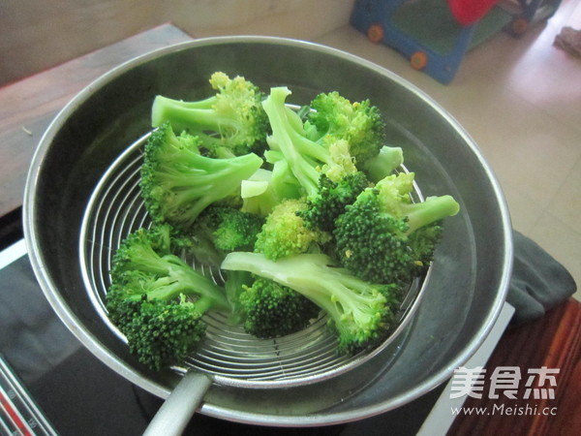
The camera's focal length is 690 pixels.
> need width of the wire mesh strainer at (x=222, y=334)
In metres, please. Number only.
0.206
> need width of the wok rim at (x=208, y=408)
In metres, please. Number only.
0.286
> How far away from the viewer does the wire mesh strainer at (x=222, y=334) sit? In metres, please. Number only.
0.477
